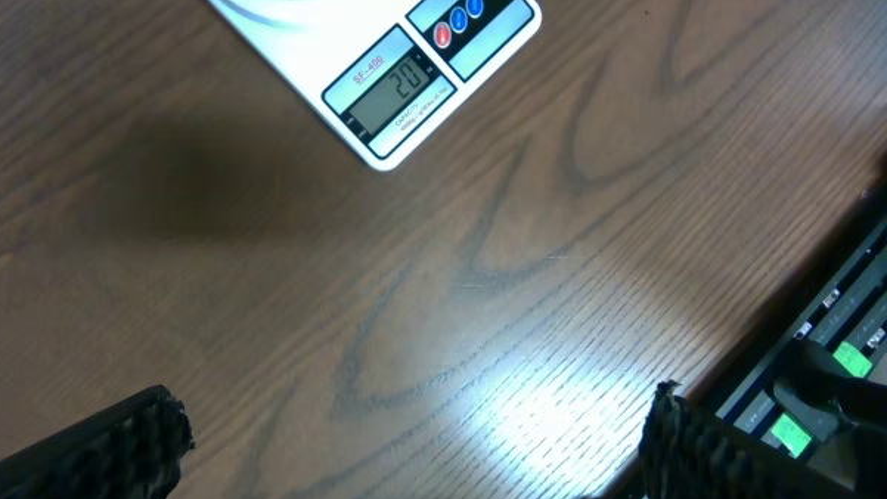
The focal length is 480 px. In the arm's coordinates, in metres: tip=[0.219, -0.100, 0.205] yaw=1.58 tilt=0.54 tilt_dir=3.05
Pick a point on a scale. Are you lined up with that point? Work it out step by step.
Scale: pixel (387, 52)
Where the gripper would land: (397, 331)
Offset right in the image ~ -0.008 m
Offset up in the image ~ 0.173 m
Image right, in the arm's axes = (cos(yaw), sin(yaw)) = (cos(1.58), sin(1.58)) = (-0.009, 1.000)
Image up, in the arm's axes = (-sin(yaw), cos(yaw)) = (-1.000, -0.009)
Move = offset right * image right + offset up * image up = -0.008 * (-0.009, 1.000) + 0.173 * (-1.000, -0.009) = (-0.173, -0.010) m
New position = tip + move = (0.219, -0.100) + (-0.173, -0.010) = (0.046, -0.110) m
Distance to move = sqrt((-0.173)**2 + (-0.010)**2) = 0.173 m
Lined up (within 0.02 m)? 0.173 >= 0.02, so no
